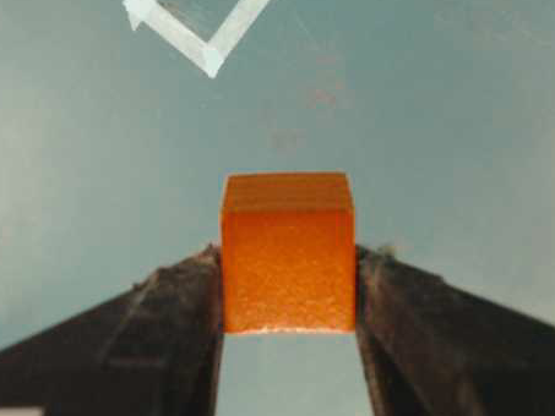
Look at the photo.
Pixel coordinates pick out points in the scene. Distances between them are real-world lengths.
Quick check: how far is point <6, 59> from point <404, 242>?
Approx. 240 mm
how far away is point <6, 59> from the camera in this shot
Approx. 429 mm
Tell me how far it is between point <463, 163> and point <12, 231>.
Approx. 259 mm
i need the depth for point <12, 231>
Approx. 462 mm
Find the distance between point <163, 152> and point <275, 274>.
Approx. 311 mm
Who's farther from the camera here, point <275, 274> or point <163, 152>?
Point <163, 152>
